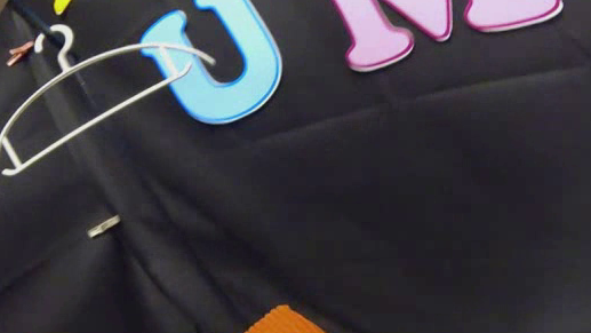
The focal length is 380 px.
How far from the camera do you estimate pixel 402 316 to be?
809 millimetres

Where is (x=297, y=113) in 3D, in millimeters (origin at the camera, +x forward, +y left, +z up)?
(642, -4, 106)

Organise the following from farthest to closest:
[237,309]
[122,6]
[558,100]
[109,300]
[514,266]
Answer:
[237,309] > [109,300] > [122,6] > [514,266] > [558,100]

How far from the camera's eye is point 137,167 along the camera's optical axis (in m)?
0.965

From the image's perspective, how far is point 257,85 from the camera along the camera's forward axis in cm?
64.9

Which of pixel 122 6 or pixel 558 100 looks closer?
pixel 558 100

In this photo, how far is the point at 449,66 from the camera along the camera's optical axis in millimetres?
480

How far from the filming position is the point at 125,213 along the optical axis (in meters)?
0.999

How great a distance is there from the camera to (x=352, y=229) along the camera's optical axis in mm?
725

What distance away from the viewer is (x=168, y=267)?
104.0 centimetres

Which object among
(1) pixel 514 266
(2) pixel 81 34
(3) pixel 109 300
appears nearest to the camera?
(1) pixel 514 266

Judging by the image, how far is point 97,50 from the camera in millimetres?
798

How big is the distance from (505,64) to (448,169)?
219mm

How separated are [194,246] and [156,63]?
622 millimetres

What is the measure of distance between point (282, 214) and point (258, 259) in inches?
8.59

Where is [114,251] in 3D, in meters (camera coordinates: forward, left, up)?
(1.007, 0.563, -0.286)

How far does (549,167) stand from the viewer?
18.65 inches

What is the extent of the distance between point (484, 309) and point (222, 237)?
701 mm

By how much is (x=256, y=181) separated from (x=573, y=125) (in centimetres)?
61.2

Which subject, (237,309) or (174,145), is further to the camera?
(237,309)

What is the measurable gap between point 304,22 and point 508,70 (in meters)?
0.322

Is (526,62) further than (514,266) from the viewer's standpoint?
No

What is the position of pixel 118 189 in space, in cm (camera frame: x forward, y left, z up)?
(98.2, 52.0, -6.5)
